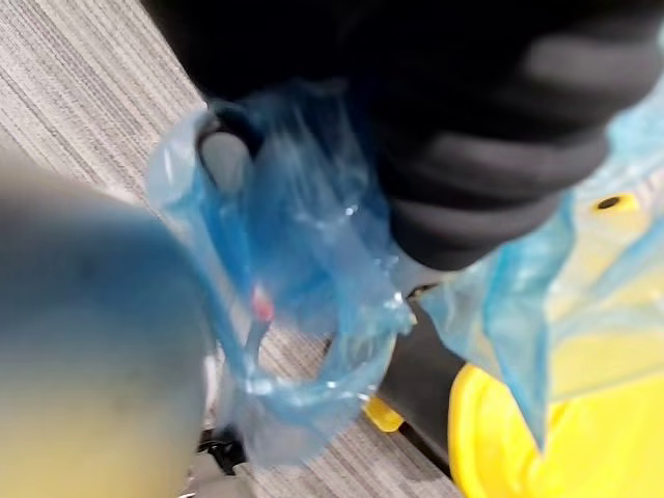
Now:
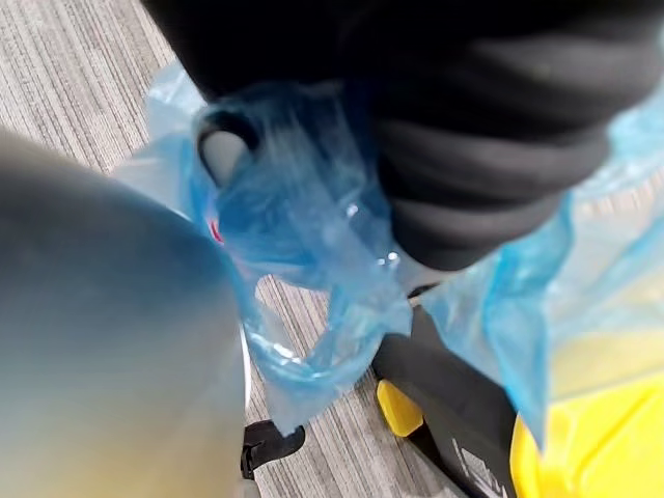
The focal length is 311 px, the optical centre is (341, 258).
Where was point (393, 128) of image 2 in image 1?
on the gripper
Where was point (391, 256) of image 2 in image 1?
moved
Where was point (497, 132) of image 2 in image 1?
on the gripper
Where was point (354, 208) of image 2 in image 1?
moved
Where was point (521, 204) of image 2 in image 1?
on the gripper
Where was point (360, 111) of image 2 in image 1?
on the gripper
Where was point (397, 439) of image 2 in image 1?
[393, 432]
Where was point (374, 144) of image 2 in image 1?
on the gripper
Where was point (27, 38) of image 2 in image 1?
out of view
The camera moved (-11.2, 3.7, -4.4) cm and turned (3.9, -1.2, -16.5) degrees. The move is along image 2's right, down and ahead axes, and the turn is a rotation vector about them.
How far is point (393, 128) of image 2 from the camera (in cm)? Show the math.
Same point in image 1: it moves with the camera, so can't triangulate
Depth by eye ≈ 5.4 cm
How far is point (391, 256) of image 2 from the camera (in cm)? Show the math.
Same point in image 1: it moved, so can't triangulate
Depth by eye ≈ 7.6 cm
